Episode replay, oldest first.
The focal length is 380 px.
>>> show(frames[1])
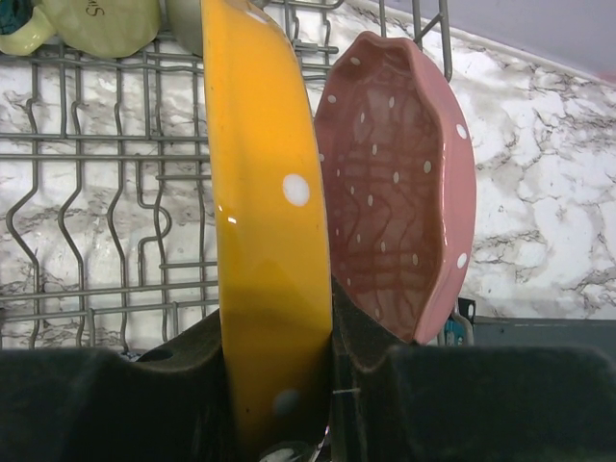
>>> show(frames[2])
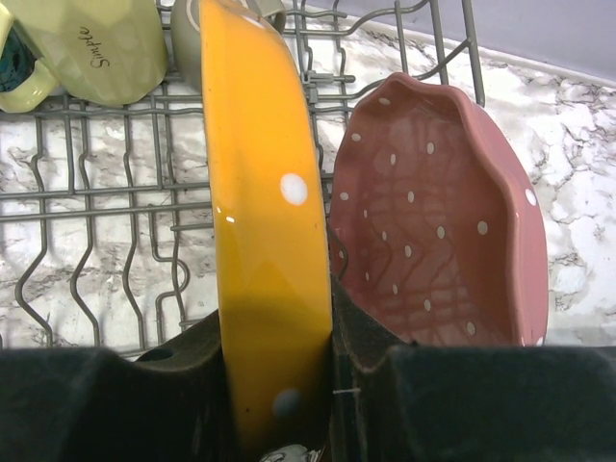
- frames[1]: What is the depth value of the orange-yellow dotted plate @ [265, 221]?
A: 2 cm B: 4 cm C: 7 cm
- C
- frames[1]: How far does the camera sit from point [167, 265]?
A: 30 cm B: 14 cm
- A
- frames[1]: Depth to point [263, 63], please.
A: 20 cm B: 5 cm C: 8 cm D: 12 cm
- C
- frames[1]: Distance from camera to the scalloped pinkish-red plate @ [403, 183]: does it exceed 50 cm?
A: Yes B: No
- B
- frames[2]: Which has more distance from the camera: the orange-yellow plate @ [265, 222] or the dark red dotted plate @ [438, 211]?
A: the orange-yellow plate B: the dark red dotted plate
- B
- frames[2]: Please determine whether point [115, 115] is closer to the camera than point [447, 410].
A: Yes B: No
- B
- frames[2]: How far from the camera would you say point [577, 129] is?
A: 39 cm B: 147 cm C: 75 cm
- A
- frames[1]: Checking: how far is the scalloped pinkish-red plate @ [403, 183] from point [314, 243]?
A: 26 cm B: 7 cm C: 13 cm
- C
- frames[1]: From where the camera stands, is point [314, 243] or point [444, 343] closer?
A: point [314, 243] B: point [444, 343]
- A
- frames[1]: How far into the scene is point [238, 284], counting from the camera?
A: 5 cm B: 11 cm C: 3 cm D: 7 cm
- D
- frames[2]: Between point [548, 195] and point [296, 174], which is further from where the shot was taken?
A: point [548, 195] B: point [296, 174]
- A
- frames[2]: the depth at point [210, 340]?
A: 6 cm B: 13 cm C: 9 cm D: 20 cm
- C
